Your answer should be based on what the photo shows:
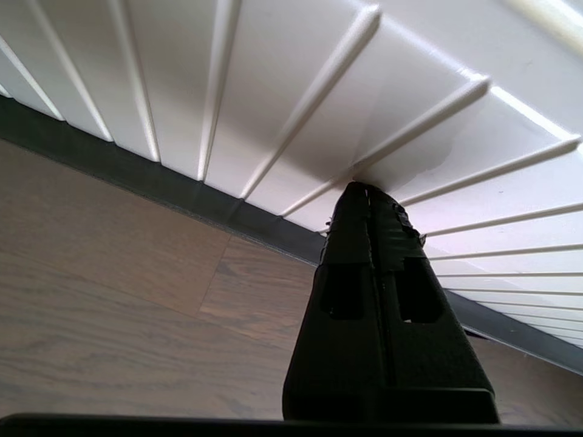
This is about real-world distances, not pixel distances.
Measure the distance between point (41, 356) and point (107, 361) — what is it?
0.05 m

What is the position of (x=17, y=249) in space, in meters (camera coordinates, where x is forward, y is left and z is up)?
(0.378, 0.246, -0.028)

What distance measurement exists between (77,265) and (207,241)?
0.12 m

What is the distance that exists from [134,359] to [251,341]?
110 mm

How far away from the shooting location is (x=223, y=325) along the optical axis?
40.7cm

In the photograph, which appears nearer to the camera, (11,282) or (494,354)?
(11,282)

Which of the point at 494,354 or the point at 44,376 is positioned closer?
the point at 44,376

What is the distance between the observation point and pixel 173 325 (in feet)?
1.30

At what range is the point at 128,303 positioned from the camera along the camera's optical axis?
0.39m

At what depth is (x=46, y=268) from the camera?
0.38 m

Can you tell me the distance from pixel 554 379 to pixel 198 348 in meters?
0.52

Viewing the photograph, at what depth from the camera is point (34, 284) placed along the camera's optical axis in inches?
14.79

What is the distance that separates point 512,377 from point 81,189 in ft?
1.93

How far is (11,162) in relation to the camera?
1.280 ft

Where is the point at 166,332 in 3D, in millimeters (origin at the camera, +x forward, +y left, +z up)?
(393, 120, -111)

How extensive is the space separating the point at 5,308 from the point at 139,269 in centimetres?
11.1

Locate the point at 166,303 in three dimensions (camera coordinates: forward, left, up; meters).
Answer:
(0.398, 0.122, -0.083)

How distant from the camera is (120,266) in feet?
1.30

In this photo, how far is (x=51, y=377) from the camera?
1.196ft

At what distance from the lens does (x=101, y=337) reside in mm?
380
